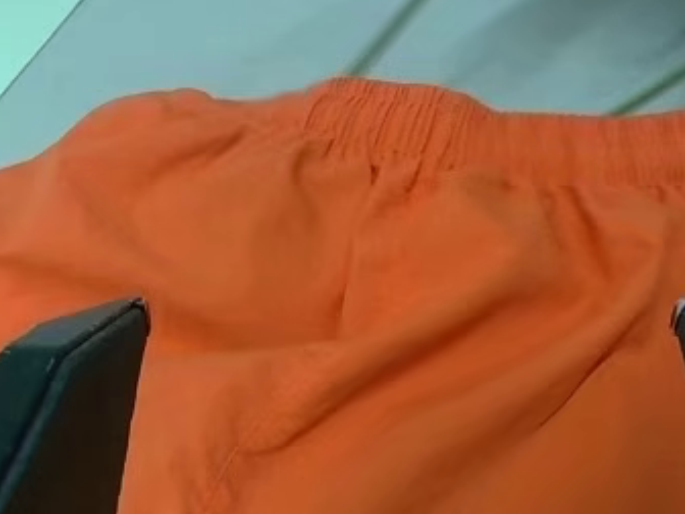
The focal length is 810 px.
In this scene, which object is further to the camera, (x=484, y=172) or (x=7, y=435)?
(x=484, y=172)

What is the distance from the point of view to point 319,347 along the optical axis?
271 millimetres

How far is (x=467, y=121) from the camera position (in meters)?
0.33

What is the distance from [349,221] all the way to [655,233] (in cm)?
10.9

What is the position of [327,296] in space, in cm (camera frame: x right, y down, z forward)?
(-0.5, 1.4, 28.6)

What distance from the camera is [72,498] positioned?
0.247 ft

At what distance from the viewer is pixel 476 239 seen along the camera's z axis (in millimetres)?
287

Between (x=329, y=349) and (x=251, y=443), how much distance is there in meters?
0.04

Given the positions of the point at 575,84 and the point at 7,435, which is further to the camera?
the point at 575,84

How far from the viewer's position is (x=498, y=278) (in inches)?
10.80

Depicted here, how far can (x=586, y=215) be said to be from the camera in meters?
0.29

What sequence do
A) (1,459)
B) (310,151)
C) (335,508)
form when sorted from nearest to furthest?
1. (1,459)
2. (335,508)
3. (310,151)

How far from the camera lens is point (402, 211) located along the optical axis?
11.98 inches

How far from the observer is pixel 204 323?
11.23 inches

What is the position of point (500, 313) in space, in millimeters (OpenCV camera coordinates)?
(53, 19, 268)

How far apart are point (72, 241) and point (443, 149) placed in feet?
0.50

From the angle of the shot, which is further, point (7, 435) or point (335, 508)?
point (335, 508)

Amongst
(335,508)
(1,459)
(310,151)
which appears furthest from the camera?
(310,151)

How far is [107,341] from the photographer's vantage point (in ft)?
0.29

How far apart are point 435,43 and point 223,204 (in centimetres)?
14.9

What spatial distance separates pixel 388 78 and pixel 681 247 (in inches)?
6.88

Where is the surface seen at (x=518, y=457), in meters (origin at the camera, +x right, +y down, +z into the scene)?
(0.053, 0.060, 0.238)

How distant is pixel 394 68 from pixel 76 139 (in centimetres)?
15.5
